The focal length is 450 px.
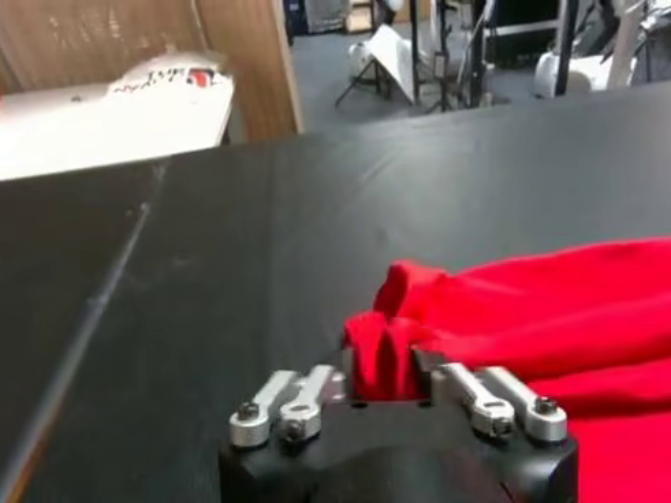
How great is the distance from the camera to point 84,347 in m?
0.336

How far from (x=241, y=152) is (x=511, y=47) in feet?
12.710

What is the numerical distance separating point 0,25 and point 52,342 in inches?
46.95

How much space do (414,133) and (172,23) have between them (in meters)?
0.993

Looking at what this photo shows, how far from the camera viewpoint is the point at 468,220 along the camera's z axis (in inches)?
16.01

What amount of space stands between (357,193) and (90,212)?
0.300m

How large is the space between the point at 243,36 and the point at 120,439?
3.387 ft

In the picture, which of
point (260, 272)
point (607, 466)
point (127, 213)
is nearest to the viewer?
point (607, 466)

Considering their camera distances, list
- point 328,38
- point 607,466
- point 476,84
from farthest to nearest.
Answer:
1. point 328,38
2. point 476,84
3. point 607,466

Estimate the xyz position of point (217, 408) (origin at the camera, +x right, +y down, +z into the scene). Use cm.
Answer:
(-7.1, 9.4, 27.5)

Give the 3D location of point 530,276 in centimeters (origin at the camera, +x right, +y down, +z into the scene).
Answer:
(13.3, 1.7, 29.7)

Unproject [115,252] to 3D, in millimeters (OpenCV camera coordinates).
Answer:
(-209, 1, 442)

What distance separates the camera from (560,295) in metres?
0.283

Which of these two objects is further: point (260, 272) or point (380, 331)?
point (260, 272)

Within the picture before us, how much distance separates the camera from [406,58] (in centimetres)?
328.8

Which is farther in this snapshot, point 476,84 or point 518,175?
point 476,84

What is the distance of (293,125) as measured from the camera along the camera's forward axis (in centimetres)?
106.5

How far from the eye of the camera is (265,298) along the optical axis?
13.98 inches

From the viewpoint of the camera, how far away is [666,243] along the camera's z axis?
0.960 ft

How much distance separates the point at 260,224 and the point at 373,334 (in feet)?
0.703

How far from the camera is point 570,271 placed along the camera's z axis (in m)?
0.294

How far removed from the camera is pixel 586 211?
0.393m

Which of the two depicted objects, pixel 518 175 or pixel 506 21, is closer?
pixel 518 175
